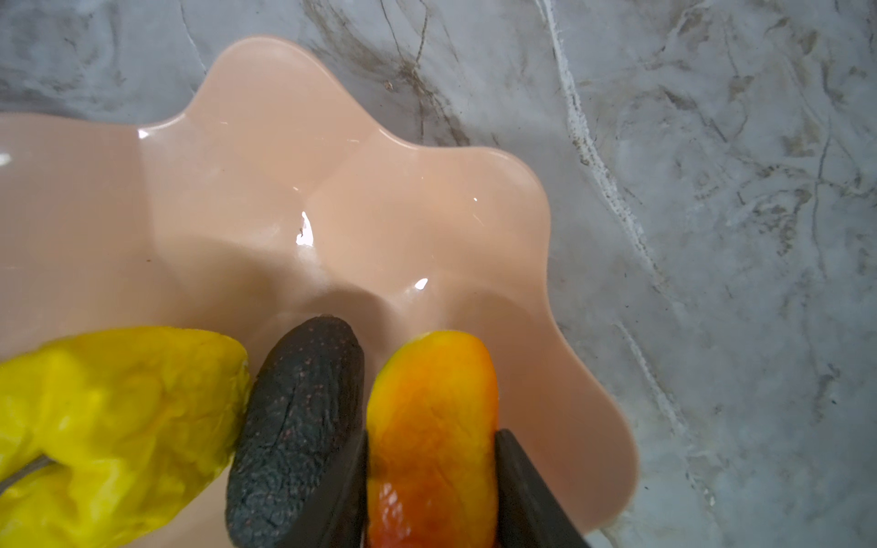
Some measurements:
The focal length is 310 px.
Pushing the avocado over toward the lumpy yellow fruit seen at (123, 402): right or left, camera view?
A: right B: left
Answer: B
Suppose a fan blew on the lumpy yellow fruit seen at (123, 402) from the side that faces away from the centre of the picture. Which way would it get pushed, right or left?
A: right B: left
Answer: A
